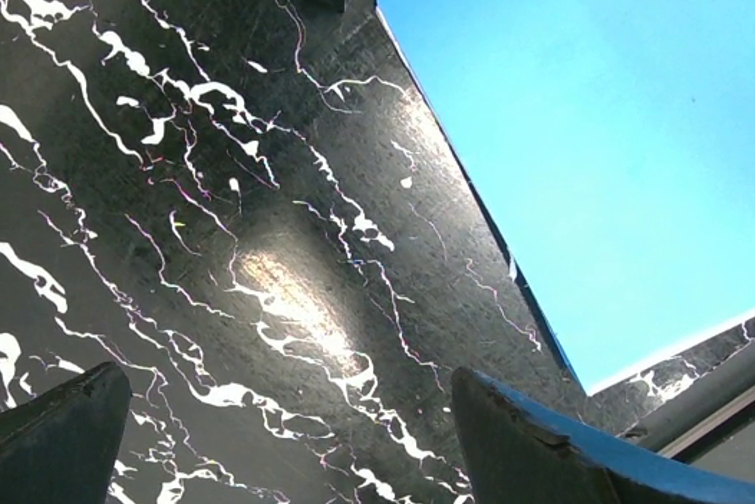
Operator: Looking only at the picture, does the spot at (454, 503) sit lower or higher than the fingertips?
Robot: In the picture, the spot at (454, 503) appears lower than the fingertips.
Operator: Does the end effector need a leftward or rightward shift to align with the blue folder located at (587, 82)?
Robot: Confirmed: right.
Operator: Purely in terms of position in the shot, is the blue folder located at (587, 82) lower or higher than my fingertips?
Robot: In the shot, the blue folder located at (587, 82) appears higher than the fingertips.
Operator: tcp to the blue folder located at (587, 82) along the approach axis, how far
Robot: That'd be 6.8 in.
